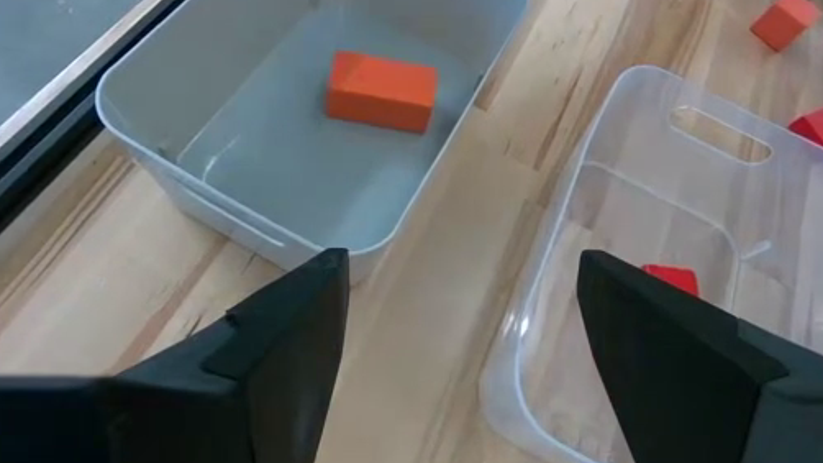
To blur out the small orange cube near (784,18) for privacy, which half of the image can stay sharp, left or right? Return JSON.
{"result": "left"}
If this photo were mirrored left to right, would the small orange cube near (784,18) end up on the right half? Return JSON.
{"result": "no"}
